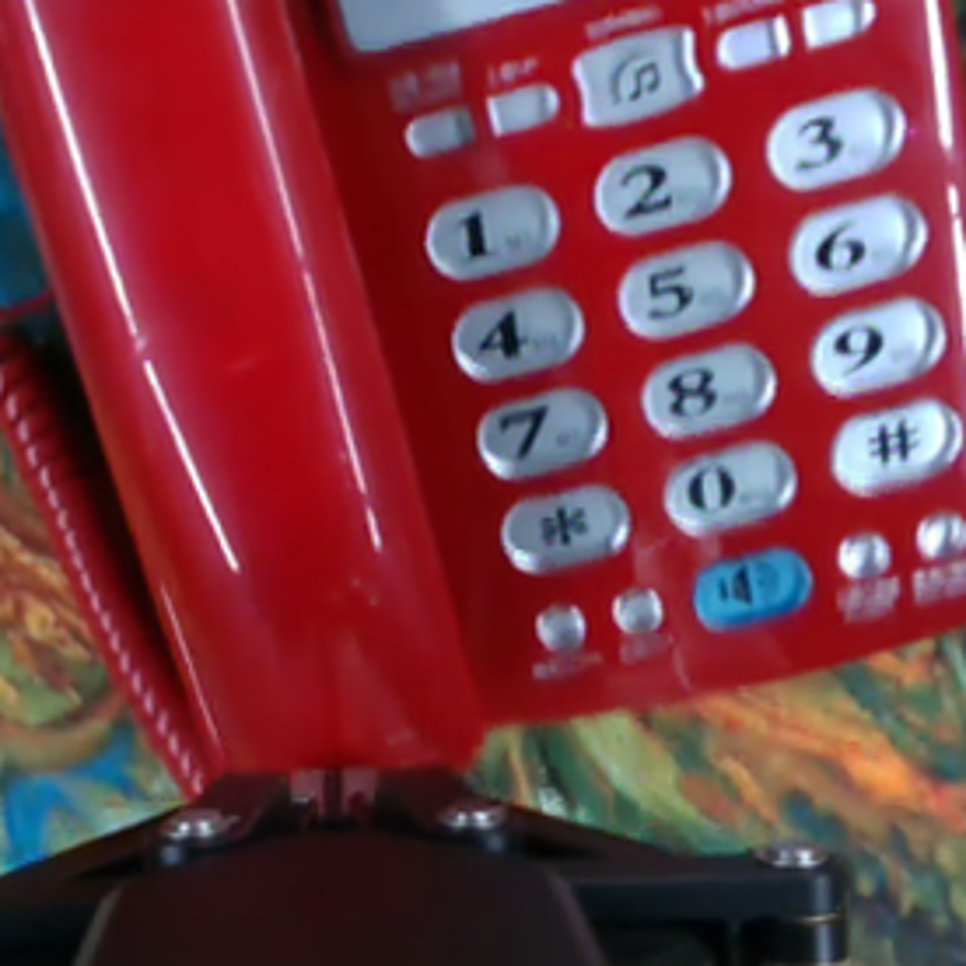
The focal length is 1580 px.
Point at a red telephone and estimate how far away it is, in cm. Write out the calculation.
Pixel: (467, 33)
Edge pixels: (53, 279), (965, 93)
Size in pixels = √((965 − 53)² + (279 − 93)²) = 931 px
Physical size ≈ 15.9 cm
Depth = focal length × physical size / size in pixels = 1580 × 15.9 / 931 = 27.0 cm
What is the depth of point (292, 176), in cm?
25.2
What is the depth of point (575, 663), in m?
0.298
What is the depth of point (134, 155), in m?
0.251
